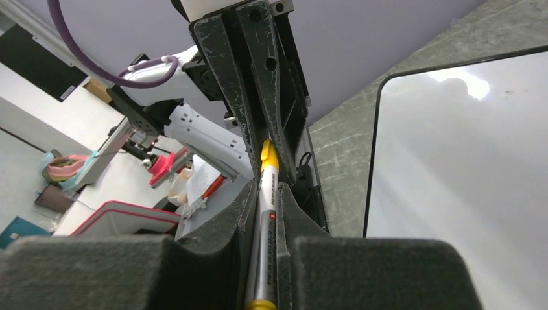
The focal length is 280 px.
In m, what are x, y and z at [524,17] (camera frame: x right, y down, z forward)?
(0.480, -0.264, 0.524)

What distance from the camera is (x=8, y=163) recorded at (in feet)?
8.228

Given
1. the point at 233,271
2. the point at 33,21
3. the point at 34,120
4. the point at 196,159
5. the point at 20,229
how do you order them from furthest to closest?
the point at 34,120 → the point at 20,229 → the point at 196,159 → the point at 33,21 → the point at 233,271

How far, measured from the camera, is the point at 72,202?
2.607 meters

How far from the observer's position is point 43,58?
2.714 ft

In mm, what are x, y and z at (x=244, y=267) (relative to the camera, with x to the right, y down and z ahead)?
(-9, 35, 87)

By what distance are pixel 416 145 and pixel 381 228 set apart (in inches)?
4.72

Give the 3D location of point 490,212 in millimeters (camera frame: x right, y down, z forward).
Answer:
(217, 57, 275)

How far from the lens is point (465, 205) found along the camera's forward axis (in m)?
0.295

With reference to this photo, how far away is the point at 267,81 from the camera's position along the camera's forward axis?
191 mm

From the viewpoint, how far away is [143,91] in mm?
450

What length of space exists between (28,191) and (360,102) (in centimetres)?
301.6

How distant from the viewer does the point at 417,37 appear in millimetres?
707

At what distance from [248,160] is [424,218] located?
320mm

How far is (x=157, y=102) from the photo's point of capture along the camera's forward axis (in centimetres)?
51.0

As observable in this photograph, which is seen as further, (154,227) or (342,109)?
(154,227)

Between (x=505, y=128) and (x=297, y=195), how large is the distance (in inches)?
15.67

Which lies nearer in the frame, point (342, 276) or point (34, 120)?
point (342, 276)

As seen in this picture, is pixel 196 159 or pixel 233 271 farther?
pixel 196 159

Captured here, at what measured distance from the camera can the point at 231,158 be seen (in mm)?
546

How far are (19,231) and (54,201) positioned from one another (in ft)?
1.197

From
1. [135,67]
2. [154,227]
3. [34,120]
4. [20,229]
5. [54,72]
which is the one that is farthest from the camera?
[34,120]

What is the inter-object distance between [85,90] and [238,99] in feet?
12.451
